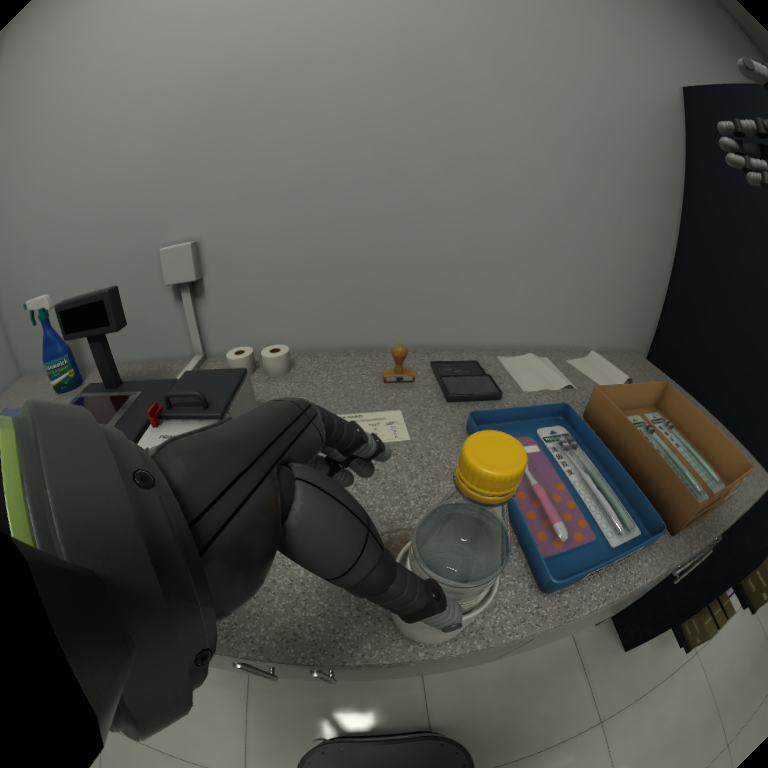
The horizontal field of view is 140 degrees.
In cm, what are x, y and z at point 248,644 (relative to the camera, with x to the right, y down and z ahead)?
(-12.7, 24.4, 20.3)

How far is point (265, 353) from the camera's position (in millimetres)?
608

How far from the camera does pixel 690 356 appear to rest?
0.620m

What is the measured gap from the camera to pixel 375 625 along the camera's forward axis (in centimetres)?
23.4

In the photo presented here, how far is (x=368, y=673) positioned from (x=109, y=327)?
88.0cm

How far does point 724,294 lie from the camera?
0.463 m

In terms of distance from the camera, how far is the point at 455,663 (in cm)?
51.7

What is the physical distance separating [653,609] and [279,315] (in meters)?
1.515

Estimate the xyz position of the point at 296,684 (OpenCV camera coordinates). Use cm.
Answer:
(-29.5, 101.4, 68.4)

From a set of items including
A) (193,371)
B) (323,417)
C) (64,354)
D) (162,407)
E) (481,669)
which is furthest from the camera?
(481,669)

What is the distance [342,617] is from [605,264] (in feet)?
3.014

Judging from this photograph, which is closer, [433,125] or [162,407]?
[162,407]

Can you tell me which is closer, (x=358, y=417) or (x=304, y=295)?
(x=358, y=417)

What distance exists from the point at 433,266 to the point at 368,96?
1.294 ft

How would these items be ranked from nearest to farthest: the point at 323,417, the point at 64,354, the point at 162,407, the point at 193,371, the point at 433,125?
the point at 323,417
the point at 162,407
the point at 193,371
the point at 433,125
the point at 64,354

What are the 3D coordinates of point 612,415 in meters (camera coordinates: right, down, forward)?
(0.382, 0.053, 0.428)

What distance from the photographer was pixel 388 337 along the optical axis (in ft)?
2.346

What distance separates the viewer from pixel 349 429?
14.0cm

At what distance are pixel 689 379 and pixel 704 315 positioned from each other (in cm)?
20.0

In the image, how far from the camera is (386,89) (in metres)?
0.423

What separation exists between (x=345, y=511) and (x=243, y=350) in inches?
24.66

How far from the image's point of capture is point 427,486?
38.9 centimetres

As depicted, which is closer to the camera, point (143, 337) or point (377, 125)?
point (377, 125)
